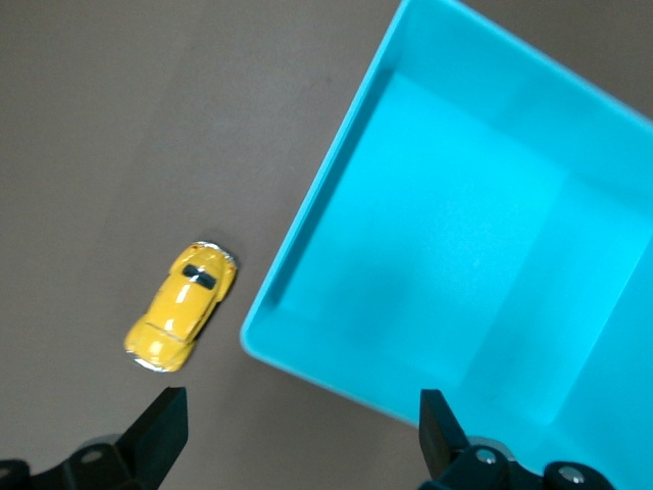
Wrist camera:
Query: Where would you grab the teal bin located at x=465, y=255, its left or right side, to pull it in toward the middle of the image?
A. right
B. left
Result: B
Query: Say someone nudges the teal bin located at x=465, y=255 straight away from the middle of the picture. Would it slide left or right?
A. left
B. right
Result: B
